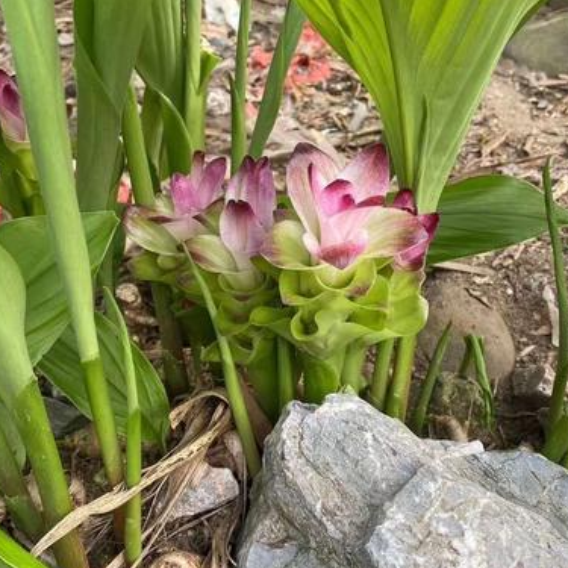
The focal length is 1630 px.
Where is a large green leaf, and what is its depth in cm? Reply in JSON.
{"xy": [123, 3], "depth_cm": 87.2}
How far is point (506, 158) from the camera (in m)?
1.709
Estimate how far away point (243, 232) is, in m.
0.942
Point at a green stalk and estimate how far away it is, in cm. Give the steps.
Location: (156, 290)
Edges: (129, 90), (177, 393)
Span in pixels = sqrt((177 - 129)**2 + (393 - 90)**2) = 307 px
Actual span ~ 19.7 cm
Depth = focal length * actual span / span in pixels = 1630 * 19.7 / 307 = 104.6 cm
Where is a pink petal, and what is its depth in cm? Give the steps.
Location: (302, 182)
Edges: (306, 229), (309, 144)
Span in pixels = sqrt((309 - 306)**2 + (229 - 144)**2) = 85 px
Actual span ~ 4.8 cm
Depth = focal length * actual span / span in pixels = 1630 * 4.8 / 85 = 92.0 cm
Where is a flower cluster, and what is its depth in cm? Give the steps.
Location: (293, 250)
Edges: (126, 223), (420, 268)
Span in pixels = sqrt((420 - 126)**2 + (268 - 223)**2) = 297 px
Actual span ~ 16.9 cm
Depth = focal length * actual span / span in pixels = 1630 * 16.9 / 297 = 92.8 cm
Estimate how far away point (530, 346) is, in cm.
132.7
